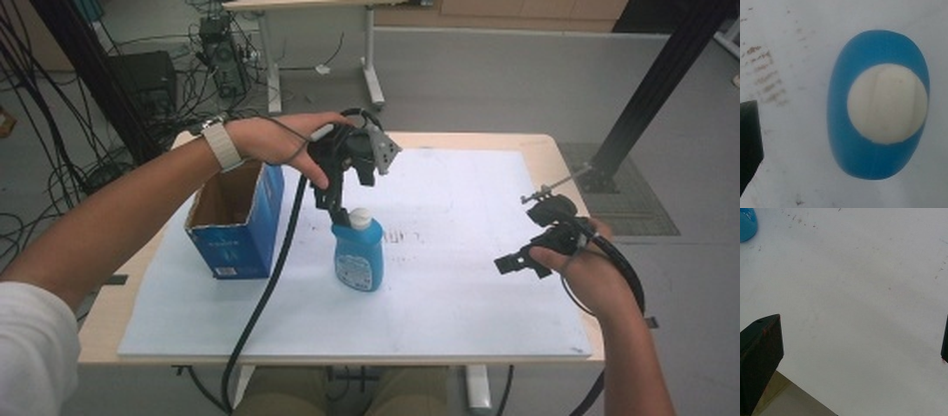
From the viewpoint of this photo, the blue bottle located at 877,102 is 10.6 cm away.
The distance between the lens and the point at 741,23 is 29.8 cm.
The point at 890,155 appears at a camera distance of 13.0 cm.
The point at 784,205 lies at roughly 31.4 cm from the camera.
